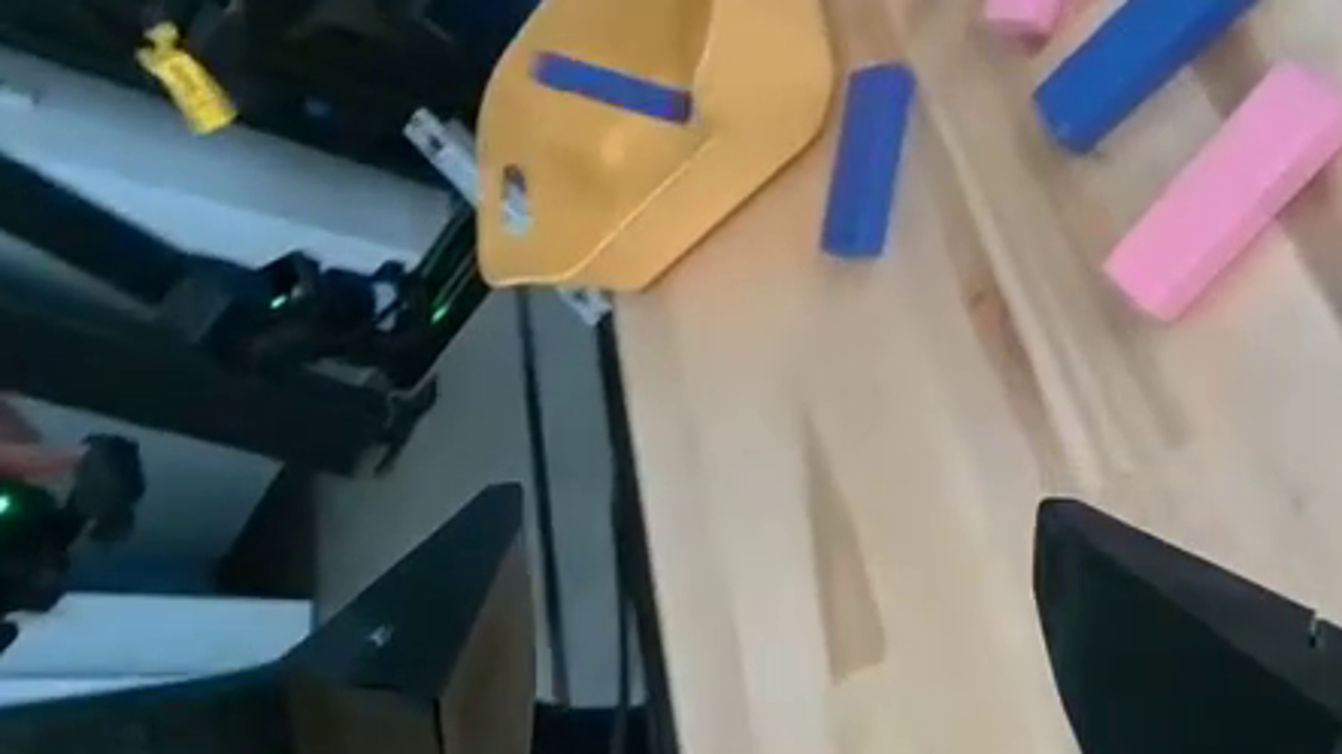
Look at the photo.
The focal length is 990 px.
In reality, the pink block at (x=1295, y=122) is 2.7 cm wide.
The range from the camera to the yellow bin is 51.2 cm.
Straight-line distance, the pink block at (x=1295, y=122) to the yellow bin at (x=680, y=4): 33.6 cm.
